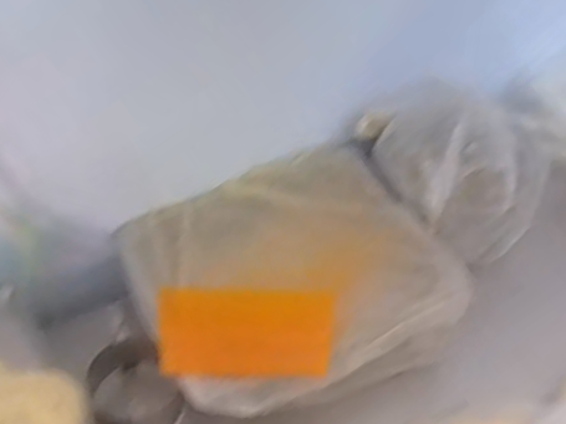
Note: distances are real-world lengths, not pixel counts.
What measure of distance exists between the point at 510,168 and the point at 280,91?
417 mm

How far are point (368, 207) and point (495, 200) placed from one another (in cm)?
14.0

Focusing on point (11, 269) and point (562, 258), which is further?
point (562, 258)

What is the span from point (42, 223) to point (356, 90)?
1.784 feet

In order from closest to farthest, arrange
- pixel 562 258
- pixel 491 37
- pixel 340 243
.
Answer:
1. pixel 340 243
2. pixel 562 258
3. pixel 491 37

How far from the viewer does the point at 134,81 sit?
42.15 inches

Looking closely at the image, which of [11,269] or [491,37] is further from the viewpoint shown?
[491,37]

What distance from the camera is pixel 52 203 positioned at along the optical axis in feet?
2.87

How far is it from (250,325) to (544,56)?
2.116 ft

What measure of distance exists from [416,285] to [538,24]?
1.725 ft

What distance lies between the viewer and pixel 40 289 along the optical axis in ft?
2.72

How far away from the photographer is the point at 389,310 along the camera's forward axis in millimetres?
766

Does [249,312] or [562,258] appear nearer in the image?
[249,312]

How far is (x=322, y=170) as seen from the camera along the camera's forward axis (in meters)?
0.89

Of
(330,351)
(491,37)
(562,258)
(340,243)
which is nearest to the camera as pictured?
(330,351)

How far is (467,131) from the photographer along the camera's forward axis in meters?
0.85

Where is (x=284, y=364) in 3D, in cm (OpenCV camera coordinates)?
(0.1, 15.3, 71.7)

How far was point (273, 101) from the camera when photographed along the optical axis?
3.769 feet

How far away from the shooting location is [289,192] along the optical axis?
2.841ft

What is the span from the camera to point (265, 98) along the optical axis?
1.15 meters

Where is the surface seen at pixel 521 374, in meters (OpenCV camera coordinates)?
(0.253, 0.174, 0.786)

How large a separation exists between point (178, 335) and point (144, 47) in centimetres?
52.5

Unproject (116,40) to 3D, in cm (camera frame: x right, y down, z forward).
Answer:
(-24.7, -25.4, 106.1)
